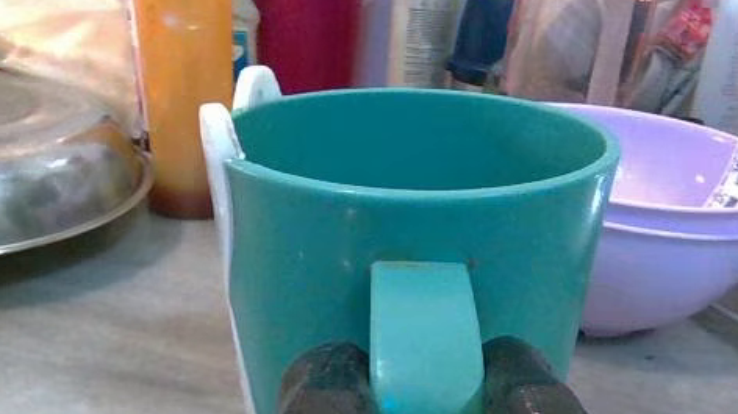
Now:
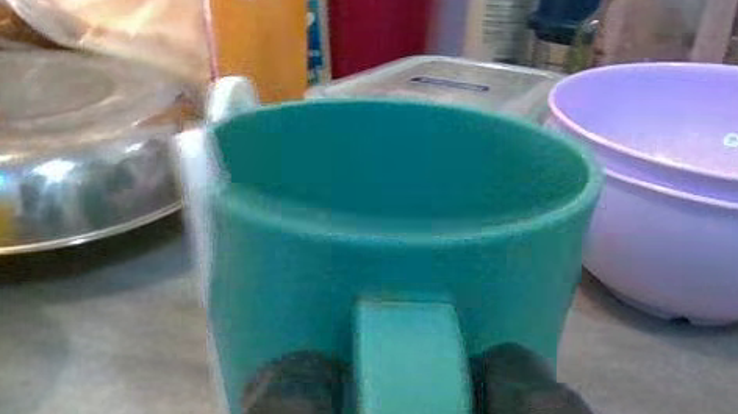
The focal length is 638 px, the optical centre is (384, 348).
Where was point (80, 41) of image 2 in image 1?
[4, 60]
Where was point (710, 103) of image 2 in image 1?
hidden
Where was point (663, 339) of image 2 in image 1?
hidden
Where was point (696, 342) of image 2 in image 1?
[589, 351]
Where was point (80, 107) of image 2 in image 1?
[4, 122]
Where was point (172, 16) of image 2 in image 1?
[100, 41]
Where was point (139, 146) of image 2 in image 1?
[64, 162]
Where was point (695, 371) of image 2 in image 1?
[586, 374]
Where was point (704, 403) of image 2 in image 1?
[593, 402]
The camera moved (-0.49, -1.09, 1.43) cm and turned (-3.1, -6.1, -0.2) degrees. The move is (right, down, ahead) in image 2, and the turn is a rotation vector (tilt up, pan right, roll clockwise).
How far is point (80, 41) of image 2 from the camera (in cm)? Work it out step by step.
Match in image 1: (4, 60)
Lens distortion: small
Corrected for the turn = (4, 60) rotated by (3.1, 6.1, 0.2) degrees = (84, 34)
Shift in y = 34 − 41 = -7 px, too small to triangulate
Estimated depth ≈ 32.7 cm
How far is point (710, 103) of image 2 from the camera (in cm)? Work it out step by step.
Match in image 1: hidden, so can't triangulate
Estimated depth ≈ 27.8 cm
